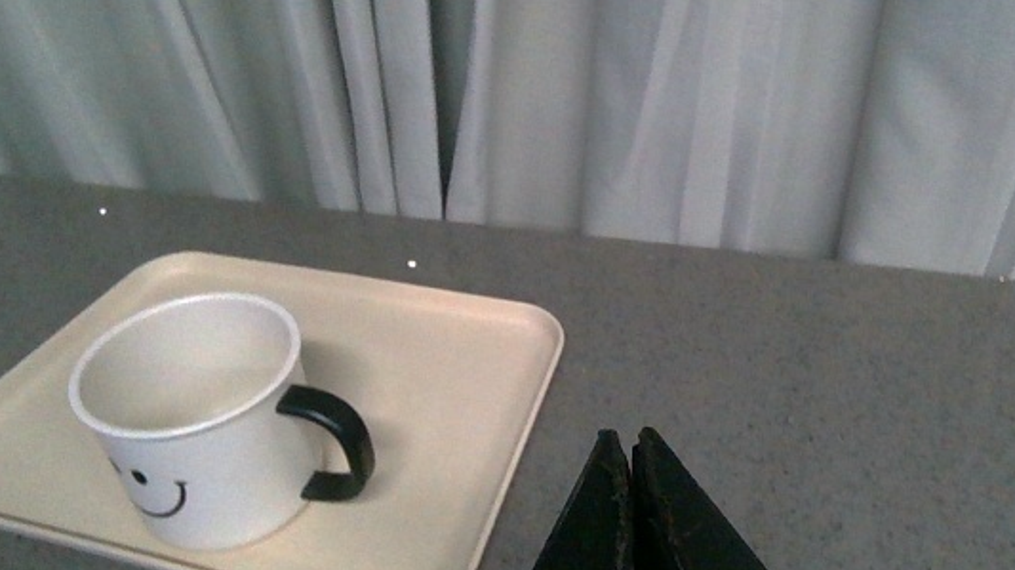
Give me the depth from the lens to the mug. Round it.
about 14 inches
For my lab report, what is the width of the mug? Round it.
about 3 inches
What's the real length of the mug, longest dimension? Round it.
about 5 inches
